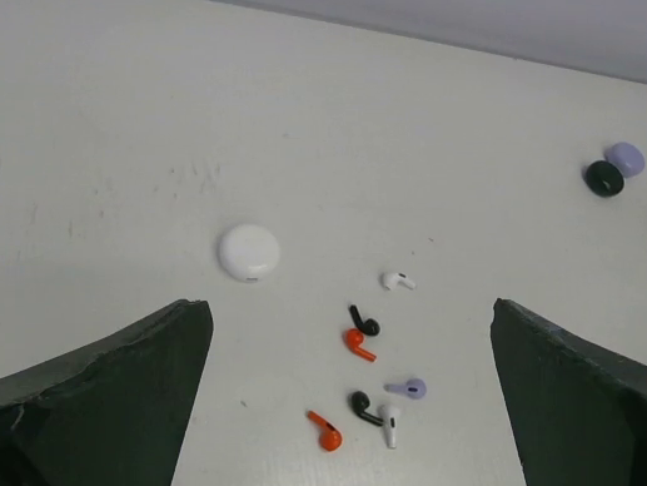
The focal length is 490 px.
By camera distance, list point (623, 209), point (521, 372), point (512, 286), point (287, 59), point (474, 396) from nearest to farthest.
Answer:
1. point (521, 372)
2. point (474, 396)
3. point (512, 286)
4. point (287, 59)
5. point (623, 209)

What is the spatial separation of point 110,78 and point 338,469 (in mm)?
386

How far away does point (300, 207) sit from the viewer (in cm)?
44.8

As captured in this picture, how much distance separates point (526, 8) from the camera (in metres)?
0.62

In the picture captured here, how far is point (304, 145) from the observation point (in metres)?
0.48

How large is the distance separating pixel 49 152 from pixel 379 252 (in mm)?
288

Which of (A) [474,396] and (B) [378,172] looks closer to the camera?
(A) [474,396]

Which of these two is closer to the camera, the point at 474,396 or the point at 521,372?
the point at 521,372

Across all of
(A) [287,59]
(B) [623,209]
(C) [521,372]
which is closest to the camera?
(C) [521,372]

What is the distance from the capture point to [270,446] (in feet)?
1.14

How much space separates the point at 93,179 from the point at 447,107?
38.9cm

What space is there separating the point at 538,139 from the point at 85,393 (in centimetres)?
61.9

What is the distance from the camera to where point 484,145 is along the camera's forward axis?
56.3 centimetres

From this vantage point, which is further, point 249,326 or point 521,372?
point 249,326

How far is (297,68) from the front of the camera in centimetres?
52.8

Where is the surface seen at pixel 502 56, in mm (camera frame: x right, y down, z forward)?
(244, -253, 657)

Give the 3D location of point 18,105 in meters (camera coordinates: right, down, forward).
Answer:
(-0.250, -0.112, 0.412)

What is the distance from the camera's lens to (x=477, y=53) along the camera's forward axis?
0.64 metres

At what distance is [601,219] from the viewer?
0.57 meters

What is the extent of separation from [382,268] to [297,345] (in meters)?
0.11

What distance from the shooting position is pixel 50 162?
0.40 m

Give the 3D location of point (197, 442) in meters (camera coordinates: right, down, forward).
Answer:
(-0.086, 0.136, 0.335)

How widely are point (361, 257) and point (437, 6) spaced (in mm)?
359
